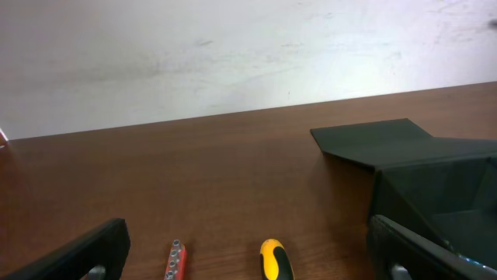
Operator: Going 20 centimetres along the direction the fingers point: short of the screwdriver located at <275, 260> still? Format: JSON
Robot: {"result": false}
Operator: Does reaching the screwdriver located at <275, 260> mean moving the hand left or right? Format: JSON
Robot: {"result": "right"}
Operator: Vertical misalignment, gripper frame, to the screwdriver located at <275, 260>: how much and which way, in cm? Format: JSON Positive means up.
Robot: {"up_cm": -13.6}
